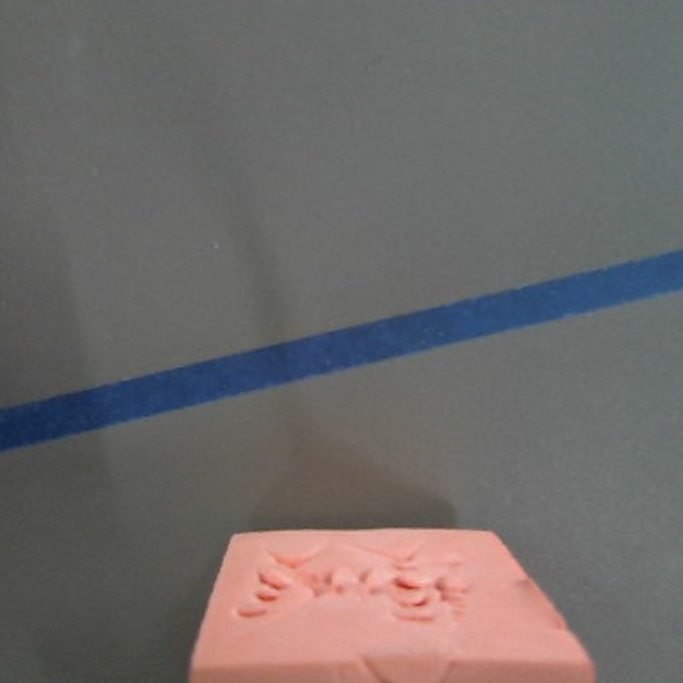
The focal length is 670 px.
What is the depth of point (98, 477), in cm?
16.0
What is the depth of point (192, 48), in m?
0.156
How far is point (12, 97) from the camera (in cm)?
15.3
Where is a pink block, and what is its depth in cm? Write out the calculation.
Location: (384, 608)
Edges: (208, 610), (555, 610)
Apparent span = 555 - 208 = 347 px
Real span ≈ 6.1 cm
Depth = focal length * real span / apparent span = 670 * 6.1 / 347 = 11.8 cm
